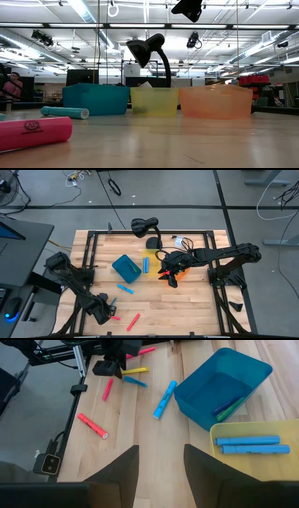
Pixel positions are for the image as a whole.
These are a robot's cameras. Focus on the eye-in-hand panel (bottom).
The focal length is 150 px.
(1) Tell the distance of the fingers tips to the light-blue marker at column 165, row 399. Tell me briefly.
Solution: About 304 mm.
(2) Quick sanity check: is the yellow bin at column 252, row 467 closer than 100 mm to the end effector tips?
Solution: No.
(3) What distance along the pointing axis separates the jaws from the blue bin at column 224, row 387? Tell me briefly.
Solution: Something like 310 mm.
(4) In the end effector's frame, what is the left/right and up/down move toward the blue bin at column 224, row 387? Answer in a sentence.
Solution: The offset is 189 mm right and 11 mm up.
